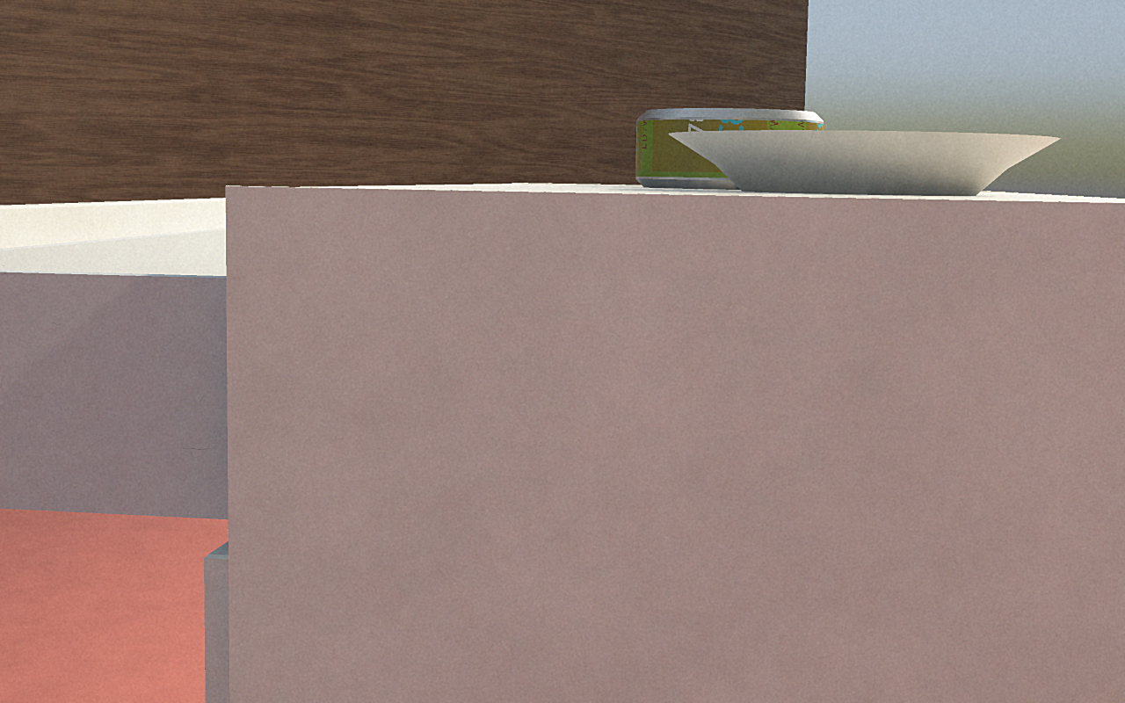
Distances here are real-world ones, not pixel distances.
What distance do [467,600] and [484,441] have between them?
0.043 meters

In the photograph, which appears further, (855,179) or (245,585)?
(855,179)

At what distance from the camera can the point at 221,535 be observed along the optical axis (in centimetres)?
197.9

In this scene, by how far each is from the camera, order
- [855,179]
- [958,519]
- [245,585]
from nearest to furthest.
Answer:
[958,519] < [245,585] < [855,179]

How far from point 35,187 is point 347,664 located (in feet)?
11.758

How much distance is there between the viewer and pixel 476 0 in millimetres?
4755

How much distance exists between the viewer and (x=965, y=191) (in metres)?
0.533

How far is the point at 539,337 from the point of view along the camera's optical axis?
0.392 meters

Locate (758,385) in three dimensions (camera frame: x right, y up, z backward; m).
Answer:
(0.050, -0.009, -0.385)

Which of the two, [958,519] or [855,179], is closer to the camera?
[958,519]

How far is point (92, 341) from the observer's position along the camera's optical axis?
42.3cm

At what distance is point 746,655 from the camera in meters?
0.393

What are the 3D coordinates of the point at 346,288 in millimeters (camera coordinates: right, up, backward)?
(-56, 16, -397)

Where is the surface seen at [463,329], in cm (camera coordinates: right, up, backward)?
(-2.6, 0.6, -39.4)

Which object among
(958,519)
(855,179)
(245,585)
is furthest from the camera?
(855,179)

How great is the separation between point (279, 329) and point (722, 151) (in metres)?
0.199

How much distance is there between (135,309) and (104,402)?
0.028 m

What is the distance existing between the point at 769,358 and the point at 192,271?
39.7 centimetres

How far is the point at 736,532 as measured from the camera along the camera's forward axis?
390mm

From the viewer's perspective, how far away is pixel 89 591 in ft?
5.595

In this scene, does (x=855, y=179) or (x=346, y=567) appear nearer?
(x=346, y=567)

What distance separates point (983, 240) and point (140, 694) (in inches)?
45.80

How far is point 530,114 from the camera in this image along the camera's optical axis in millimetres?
4975
